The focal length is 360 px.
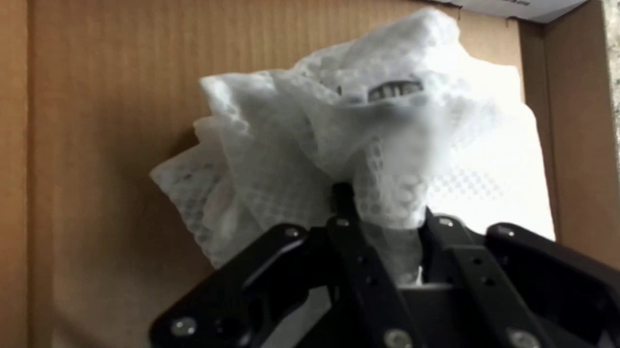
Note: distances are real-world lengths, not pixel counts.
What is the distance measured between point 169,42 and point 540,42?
0.254m

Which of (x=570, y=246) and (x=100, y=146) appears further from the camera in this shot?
(x=570, y=246)

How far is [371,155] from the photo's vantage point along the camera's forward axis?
4.91 inches

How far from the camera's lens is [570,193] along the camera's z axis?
0.251m

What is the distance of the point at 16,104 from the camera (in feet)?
0.460

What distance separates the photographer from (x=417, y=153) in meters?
0.121

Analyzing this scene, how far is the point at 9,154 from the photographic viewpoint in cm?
13.8

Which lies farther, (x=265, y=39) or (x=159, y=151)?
(x=265, y=39)

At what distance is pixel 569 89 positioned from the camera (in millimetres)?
252

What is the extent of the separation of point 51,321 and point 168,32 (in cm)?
13.0

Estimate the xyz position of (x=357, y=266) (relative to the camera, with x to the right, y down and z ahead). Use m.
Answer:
(0.012, 0.025, 0.096)

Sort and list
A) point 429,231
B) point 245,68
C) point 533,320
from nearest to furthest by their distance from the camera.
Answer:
point 533,320, point 429,231, point 245,68

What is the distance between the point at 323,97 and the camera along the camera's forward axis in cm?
12.5

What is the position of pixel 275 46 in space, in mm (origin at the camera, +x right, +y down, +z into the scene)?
(-19, -66, 183)

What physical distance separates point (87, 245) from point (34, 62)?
0.077 m

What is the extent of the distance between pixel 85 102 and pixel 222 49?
0.064 metres

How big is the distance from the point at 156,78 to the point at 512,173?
16.5 centimetres

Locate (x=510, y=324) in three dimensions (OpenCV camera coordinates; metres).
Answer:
(0.040, 0.030, 0.072)

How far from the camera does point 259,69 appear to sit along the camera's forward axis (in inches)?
7.06

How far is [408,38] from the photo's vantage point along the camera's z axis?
0.446 feet

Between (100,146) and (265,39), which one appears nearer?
(100,146)

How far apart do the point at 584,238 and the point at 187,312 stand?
0.883 ft

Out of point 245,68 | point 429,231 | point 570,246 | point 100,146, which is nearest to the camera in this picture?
point 429,231
